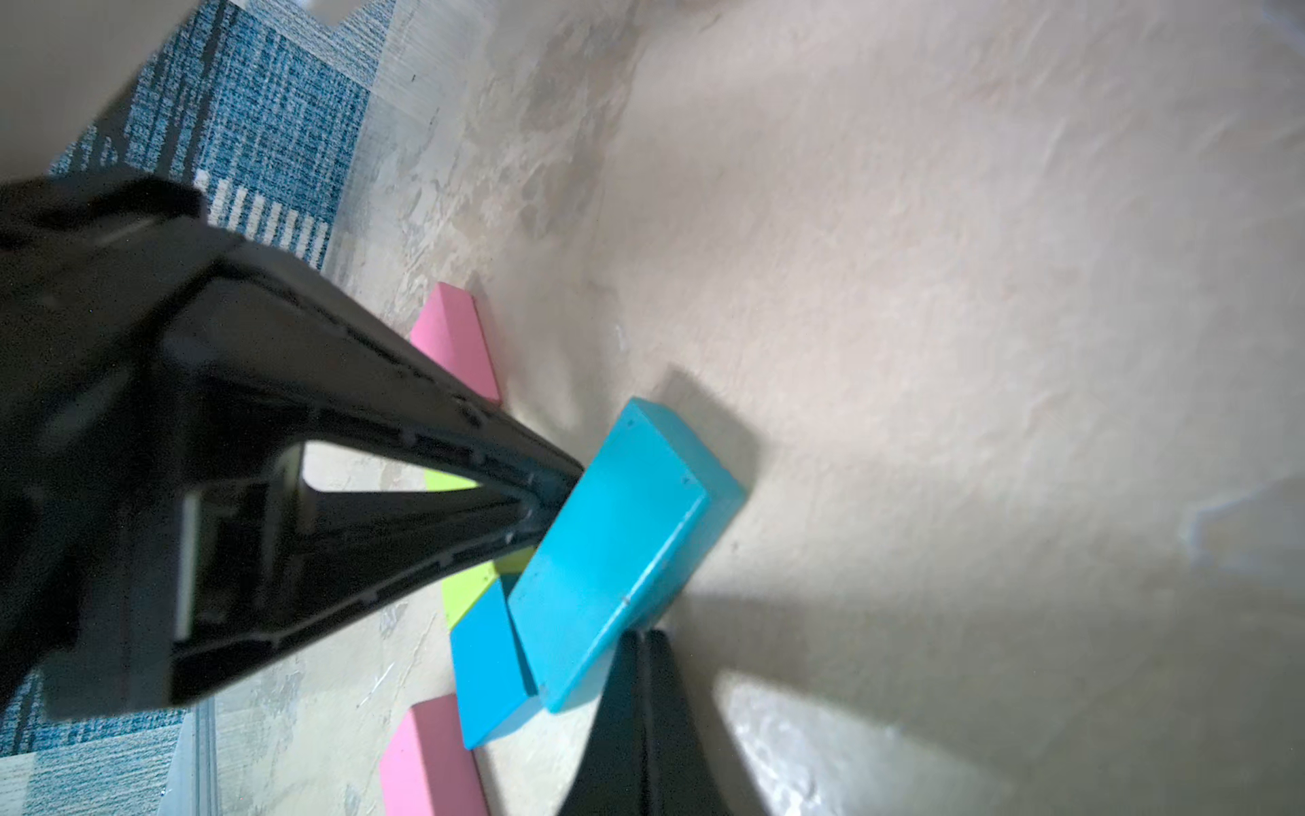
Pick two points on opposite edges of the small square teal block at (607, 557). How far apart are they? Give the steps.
True size: about 3.1 cm
Opposite edges: (555, 520), (670, 603)
Size in the image = sqrt((670 - 555)^2 + (603 - 520)^2) = 142 px
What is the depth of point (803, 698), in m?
0.079
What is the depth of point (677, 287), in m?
0.117
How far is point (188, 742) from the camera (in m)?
0.452
